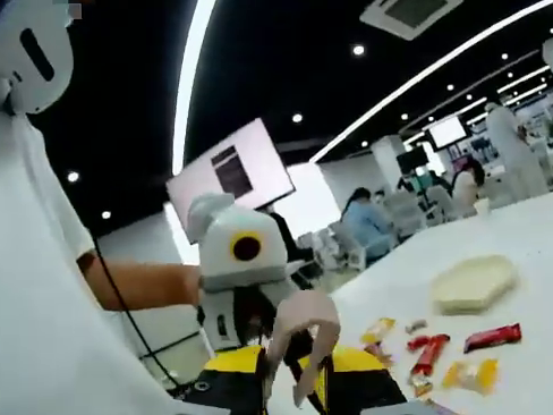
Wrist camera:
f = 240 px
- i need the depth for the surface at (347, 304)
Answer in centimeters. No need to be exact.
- 66 centimeters
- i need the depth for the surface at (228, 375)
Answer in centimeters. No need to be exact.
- 7 centimeters
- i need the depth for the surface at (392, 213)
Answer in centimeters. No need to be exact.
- 268 centimeters
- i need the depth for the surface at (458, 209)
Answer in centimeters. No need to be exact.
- 191 centimeters
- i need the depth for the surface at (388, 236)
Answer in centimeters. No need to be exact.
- 209 centimeters
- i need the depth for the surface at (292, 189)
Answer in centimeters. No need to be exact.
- 95 centimeters
